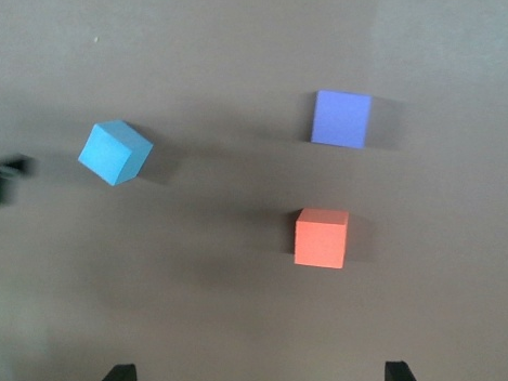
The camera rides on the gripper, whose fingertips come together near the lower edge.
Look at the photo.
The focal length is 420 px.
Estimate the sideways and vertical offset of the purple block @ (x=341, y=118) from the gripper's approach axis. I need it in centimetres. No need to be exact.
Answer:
7cm right, 14cm up
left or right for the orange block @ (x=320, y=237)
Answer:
right
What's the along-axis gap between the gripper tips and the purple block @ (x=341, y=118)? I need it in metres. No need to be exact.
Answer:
about 0.34m
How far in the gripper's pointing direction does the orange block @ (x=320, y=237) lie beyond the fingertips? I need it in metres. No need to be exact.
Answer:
about 0.38m
